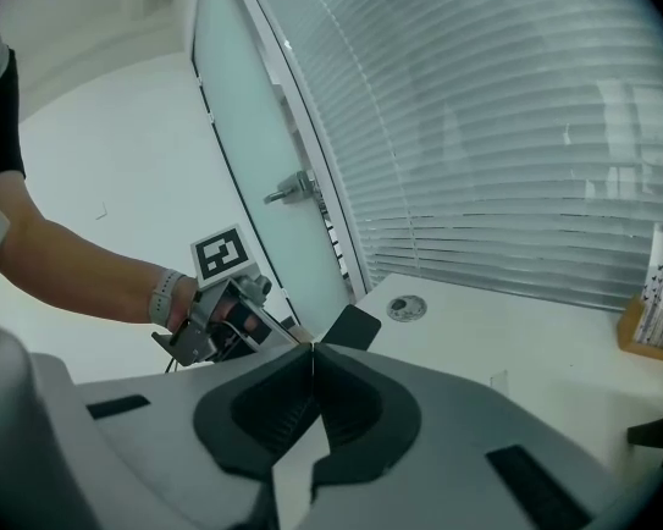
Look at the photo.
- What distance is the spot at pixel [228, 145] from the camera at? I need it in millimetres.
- 837 millimetres
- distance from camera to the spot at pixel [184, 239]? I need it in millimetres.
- 979 millimetres
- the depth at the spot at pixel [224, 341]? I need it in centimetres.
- 18.1 centimetres
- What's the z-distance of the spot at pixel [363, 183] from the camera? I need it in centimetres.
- 37.9 centimetres
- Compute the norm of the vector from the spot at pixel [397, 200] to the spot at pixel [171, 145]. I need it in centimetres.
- 139.0 centimetres
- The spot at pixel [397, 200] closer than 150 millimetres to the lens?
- no
